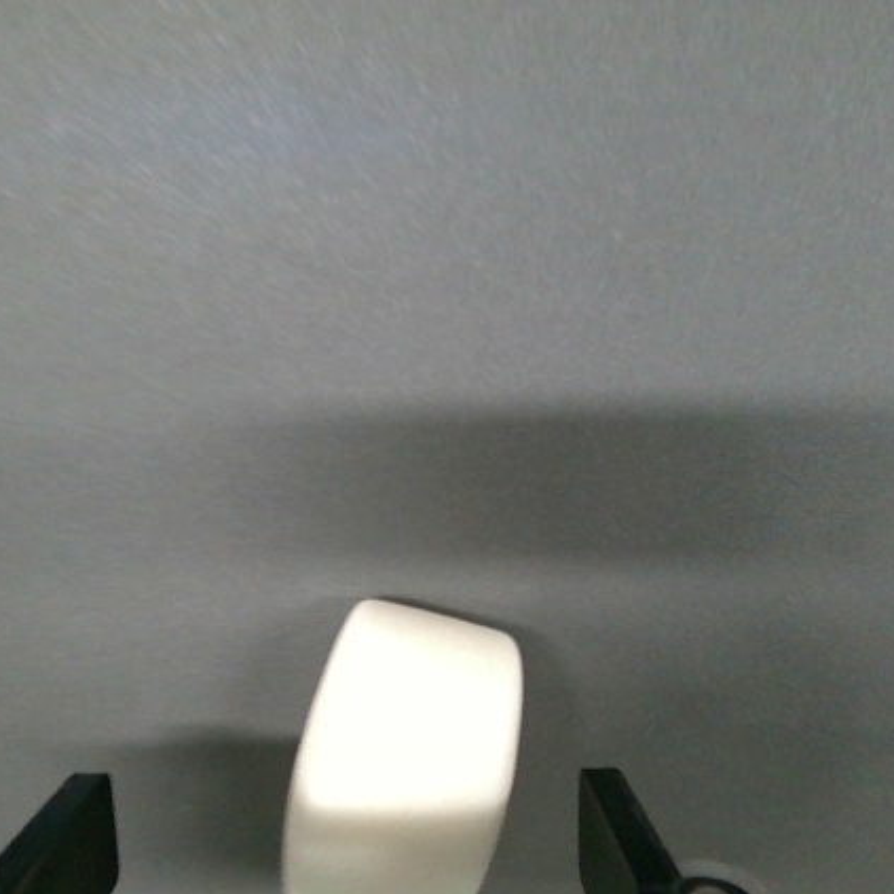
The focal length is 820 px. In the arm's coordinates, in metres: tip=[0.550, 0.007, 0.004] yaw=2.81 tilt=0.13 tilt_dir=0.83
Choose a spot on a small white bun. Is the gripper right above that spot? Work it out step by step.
Small white bun: at (406, 761)
Going straight down, the gripper lands at: (350, 825)
Gap right in the picture ≈ 0.013 m
Gap up in the picture ≈ 0.023 m
Picture right, in the arm's axes = (cos(yaw), sin(yaw)) = (cos(2.81), sin(2.81)) = (-0.946, 0.326)
Picture up, in the arm's axes = (-sin(yaw), cos(yaw)) = (-0.326, -0.946)
Move = gap right × picture right + gap up × picture up = 0.013 × (-0.946, 0.326) + 0.023 × (-0.326, -0.946) = (-0.020, -0.018) m
Target = tip + move = (0.550, 0.007) + (-0.020, -0.018) = (0.530, -0.011) m
Distance to move = √((-0.020)² + (-0.018)²) = 0.027 m
Lined up (within 0.02 m)? 0.027 ≥ 0.02, so no
